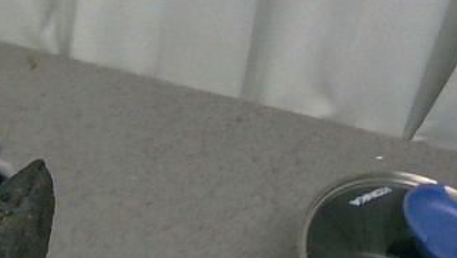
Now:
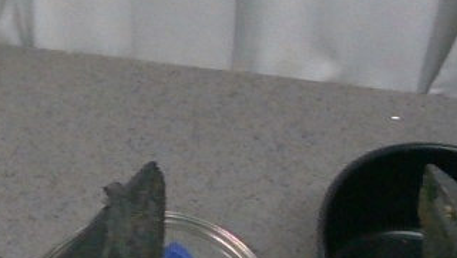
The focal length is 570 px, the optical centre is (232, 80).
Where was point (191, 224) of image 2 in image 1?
[191, 226]
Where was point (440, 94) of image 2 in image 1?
[422, 142]
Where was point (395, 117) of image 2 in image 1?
[379, 157]
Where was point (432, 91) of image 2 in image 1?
[414, 139]
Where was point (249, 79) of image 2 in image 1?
[255, 108]
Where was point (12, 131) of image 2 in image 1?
[45, 128]
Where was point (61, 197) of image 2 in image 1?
[83, 188]
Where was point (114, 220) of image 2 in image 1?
on the gripper
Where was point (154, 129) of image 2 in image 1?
[167, 141]
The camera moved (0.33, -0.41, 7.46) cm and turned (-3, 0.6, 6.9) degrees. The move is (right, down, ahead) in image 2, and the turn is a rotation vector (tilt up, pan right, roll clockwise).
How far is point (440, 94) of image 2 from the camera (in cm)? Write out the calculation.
In image 1: (422, 142)
Lens distortion: small
With the camera's turn undone = (422, 142) rotated by (3, -0.6, -6.9) degrees = (419, 89)
Parallax in x = 419 - 440 = -21 px
Pixels from centre = 419 - 232 = 187 px
Depth = (focal length * move right - pixels from centre * move ahead) / parallax = (570 * 0.33 - 187 * 7.46) / (-21) = (188.1 - 1395.02) / (-21) = -1206.92 / (-21) = 57.5 cm
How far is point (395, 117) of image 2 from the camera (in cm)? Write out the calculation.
In image 1: (379, 157)
Lens distortion: small
With the camera's turn undone = (379, 157) rotated by (3, -0.6, -6.9) degrees = (378, 109)
Parallax in x = 378 - 395 = -17 px
Pixels from centre = 378 - 232 = 146 px
Depth = (focal length * move right - pixels from centre * move ahead) / parallax = (570 * 0.33 - 146 * 7.46) / (-17) = (188.1 - 1089.16) / (-17) = -901.06 / (-17) = 53.0 cm
